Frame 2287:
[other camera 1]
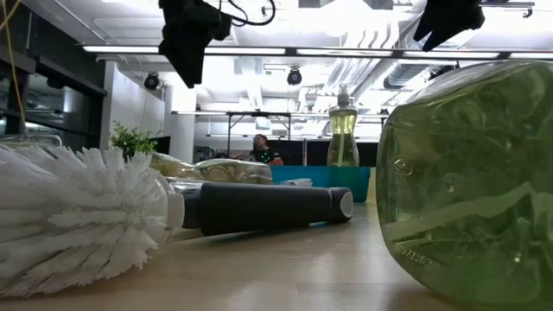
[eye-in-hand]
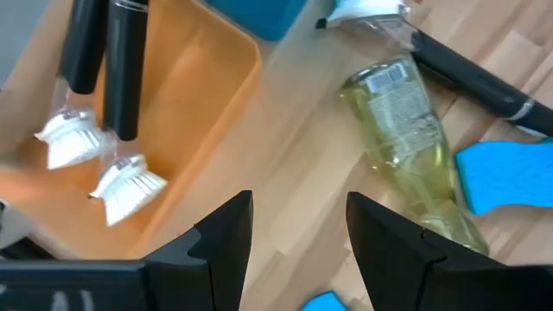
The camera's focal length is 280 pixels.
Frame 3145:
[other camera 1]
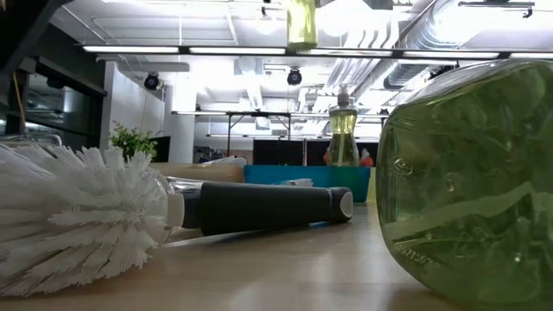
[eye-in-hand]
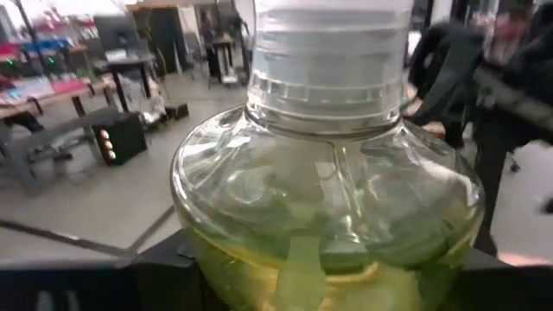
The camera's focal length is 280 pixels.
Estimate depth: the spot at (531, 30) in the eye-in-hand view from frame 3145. 25.8cm
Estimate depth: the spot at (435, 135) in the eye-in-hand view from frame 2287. 23.1cm
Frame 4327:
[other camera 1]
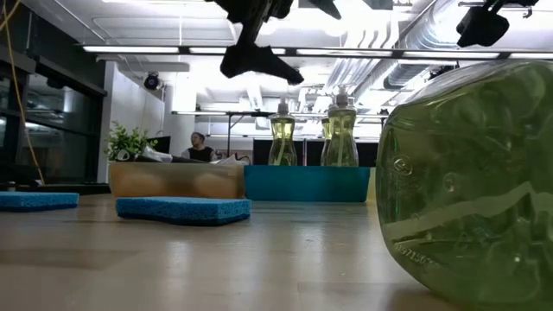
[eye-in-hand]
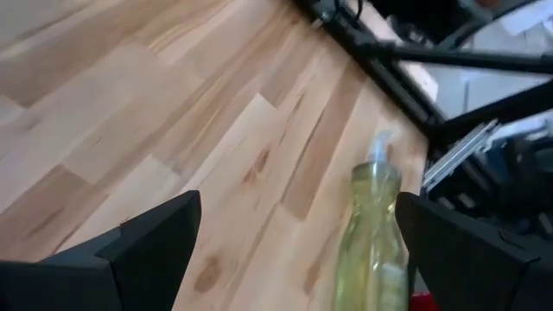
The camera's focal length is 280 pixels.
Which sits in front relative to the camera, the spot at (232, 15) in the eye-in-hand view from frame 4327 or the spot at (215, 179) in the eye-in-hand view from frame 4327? the spot at (215, 179) in the eye-in-hand view from frame 4327
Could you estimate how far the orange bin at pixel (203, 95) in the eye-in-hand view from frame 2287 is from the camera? 30.6cm
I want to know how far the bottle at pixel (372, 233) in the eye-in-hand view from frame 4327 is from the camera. 31.5cm
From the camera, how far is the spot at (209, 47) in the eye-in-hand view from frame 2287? 30.1cm
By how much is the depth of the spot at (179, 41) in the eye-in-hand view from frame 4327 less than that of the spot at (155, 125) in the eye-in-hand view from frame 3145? 367.2cm
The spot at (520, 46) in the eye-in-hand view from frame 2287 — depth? 27.8cm
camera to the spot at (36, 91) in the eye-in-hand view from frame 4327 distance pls 22.1cm
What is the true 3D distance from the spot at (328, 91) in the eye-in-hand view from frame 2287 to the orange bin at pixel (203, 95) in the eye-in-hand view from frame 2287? 13.6cm
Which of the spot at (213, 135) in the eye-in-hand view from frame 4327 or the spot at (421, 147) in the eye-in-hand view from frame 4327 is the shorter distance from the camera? the spot at (213, 135) in the eye-in-hand view from frame 4327
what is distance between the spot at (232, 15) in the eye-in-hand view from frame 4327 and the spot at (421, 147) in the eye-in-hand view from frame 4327 39.7cm
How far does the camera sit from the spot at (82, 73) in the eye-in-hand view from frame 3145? 308.6cm
